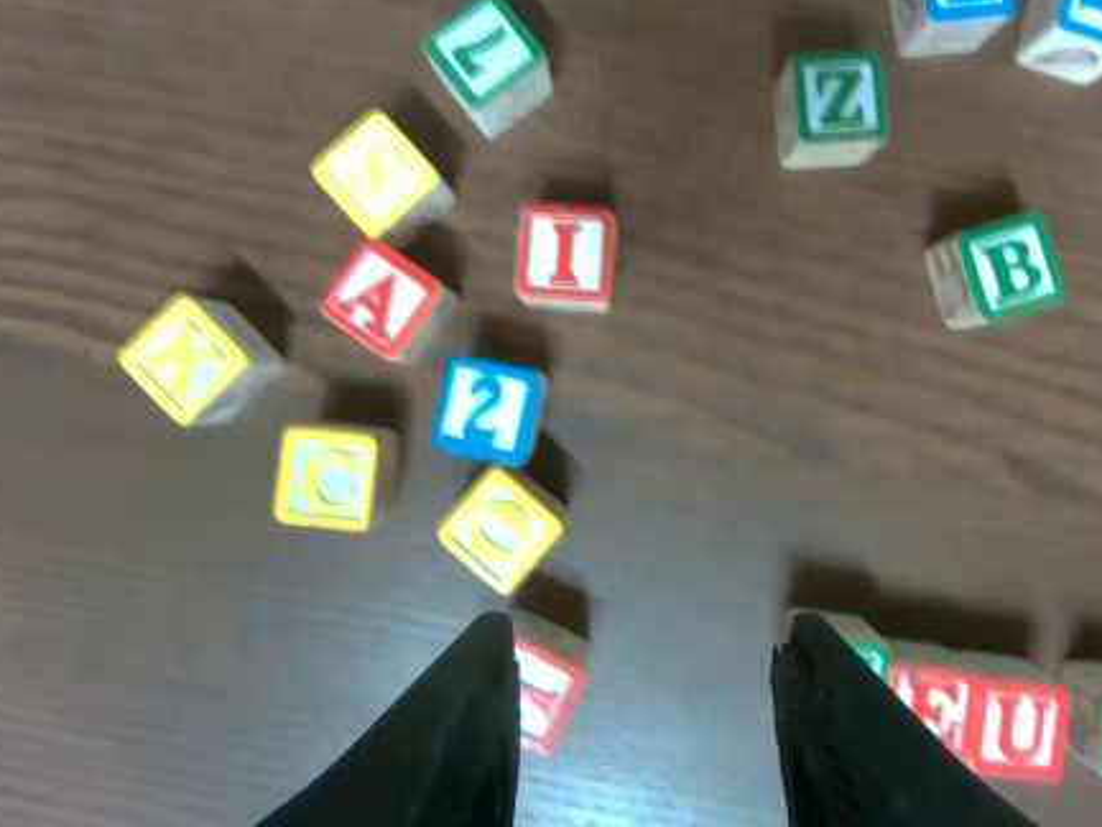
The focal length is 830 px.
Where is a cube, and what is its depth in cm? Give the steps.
Position in the image: (202, 363)
Edges: (154, 315), (244, 405)
Size in pixels = √((244 − 154)² + (405 − 315)²) = 127 px
True size ≈ 4.0 cm
Depth = focal length × true size ÷ size in pixels = 830 × 4.0 ÷ 127 = 26.1 cm
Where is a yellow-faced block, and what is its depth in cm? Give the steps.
Position in the image: (501, 524)
Edges: (470, 565), (537, 485)
Size in pixels = √((537 − 470)² + (565 − 485)²) = 104 px
True size ≈ 3.3 cm
Depth = focal length × true size ÷ size in pixels = 830 × 3.3 ÷ 104 = 26.3 cm
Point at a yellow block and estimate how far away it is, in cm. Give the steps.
Position in the image: (376, 177)
Edges: (340, 135), (409, 210)
Size in pixels = √((409 − 340)² + (210 − 135)²) = 102 px
True size ≈ 3.3 cm
Depth = focal length × true size ÷ size in pixels = 830 × 3.3 ÷ 102 = 26.9 cm
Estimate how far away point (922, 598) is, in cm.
29.6
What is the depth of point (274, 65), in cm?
29.2
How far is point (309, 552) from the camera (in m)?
0.29
